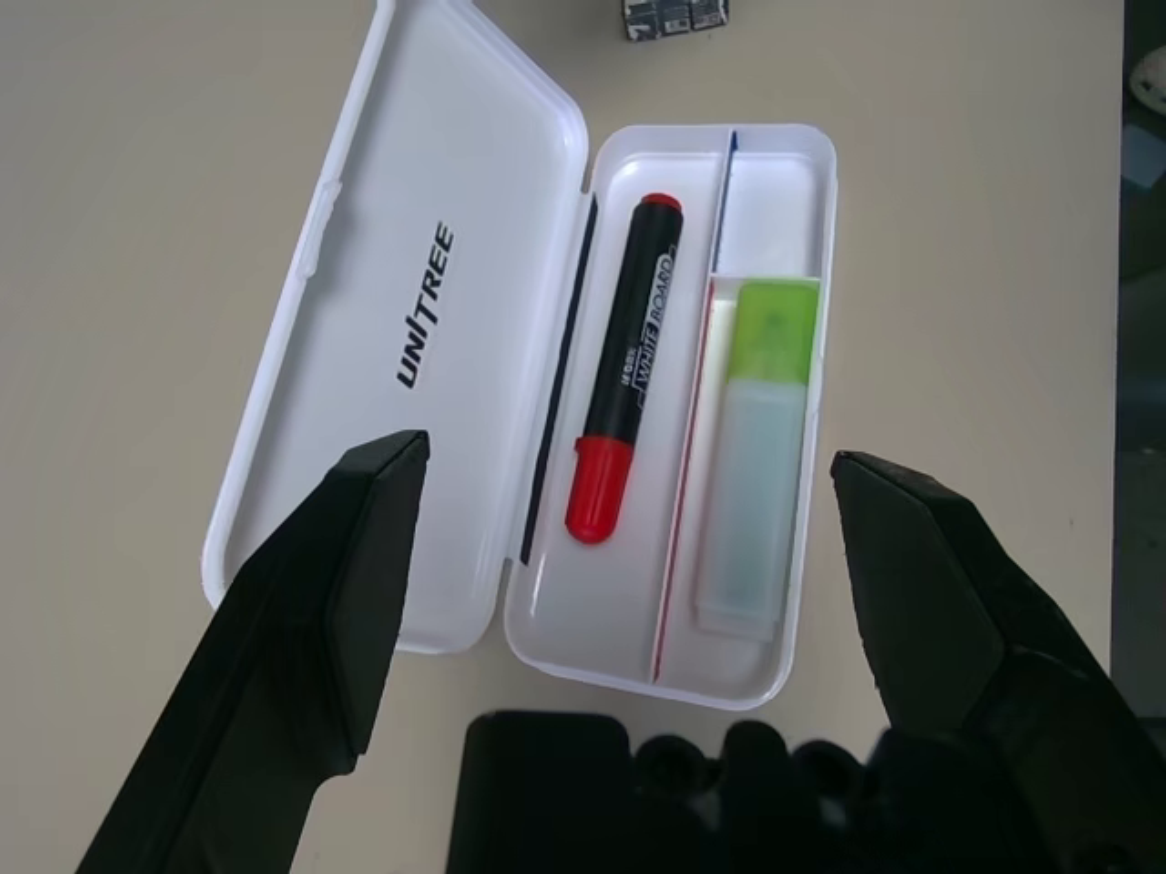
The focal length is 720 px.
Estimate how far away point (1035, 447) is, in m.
0.213
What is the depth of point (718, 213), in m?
0.255
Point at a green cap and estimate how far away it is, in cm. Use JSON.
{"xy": [778, 308], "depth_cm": 23.6}
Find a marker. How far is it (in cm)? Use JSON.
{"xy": [605, 447], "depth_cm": 23.1}
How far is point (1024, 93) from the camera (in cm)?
25.0
